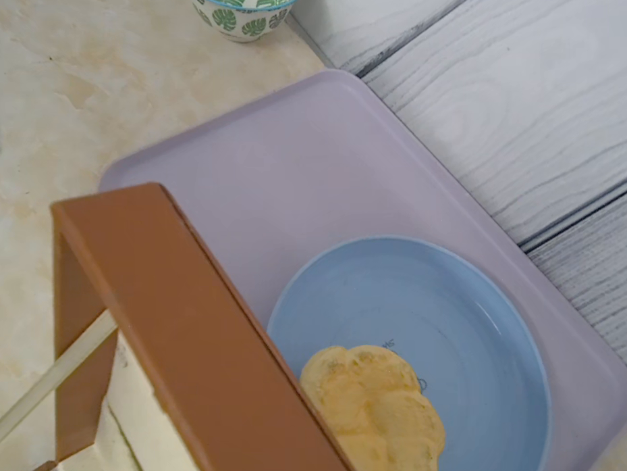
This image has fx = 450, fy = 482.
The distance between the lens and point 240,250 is 35.1 centimetres.
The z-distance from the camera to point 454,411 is 31.1 centimetres.
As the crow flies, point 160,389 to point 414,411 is 21.5 centimetres.
